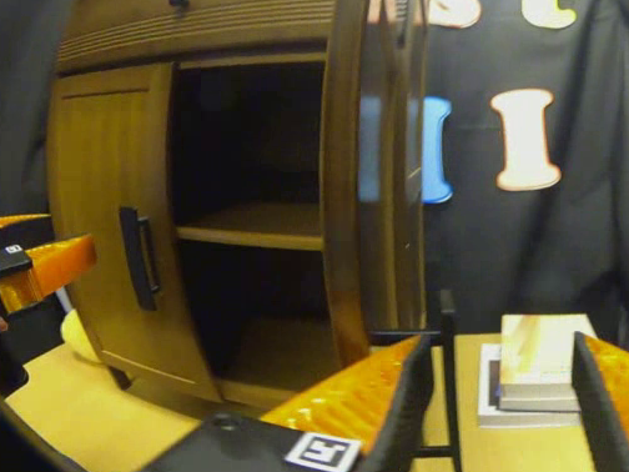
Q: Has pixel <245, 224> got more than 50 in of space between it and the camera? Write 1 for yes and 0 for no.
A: 0
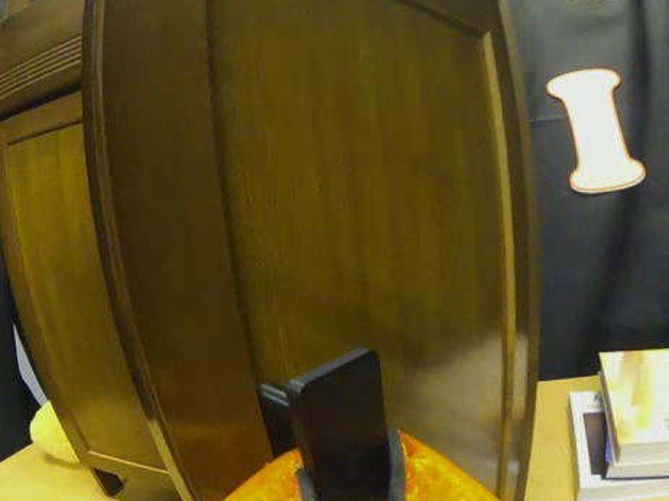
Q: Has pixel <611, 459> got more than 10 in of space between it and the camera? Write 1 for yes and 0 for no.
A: 1
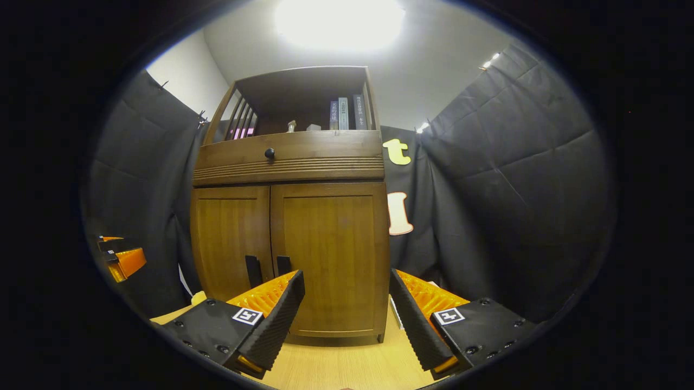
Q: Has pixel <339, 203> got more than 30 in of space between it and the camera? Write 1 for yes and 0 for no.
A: 0
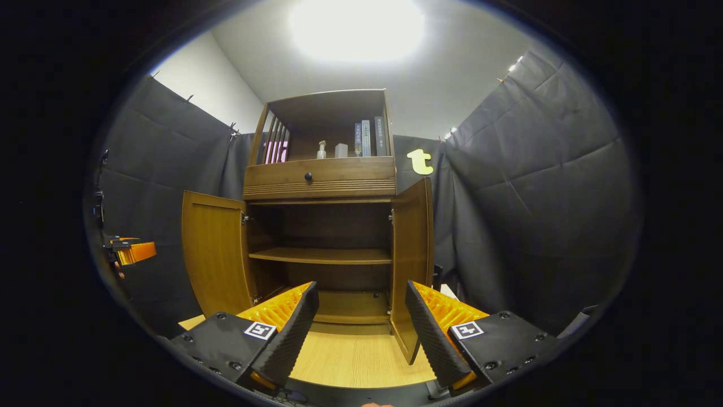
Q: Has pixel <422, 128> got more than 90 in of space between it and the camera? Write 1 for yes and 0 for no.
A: 0
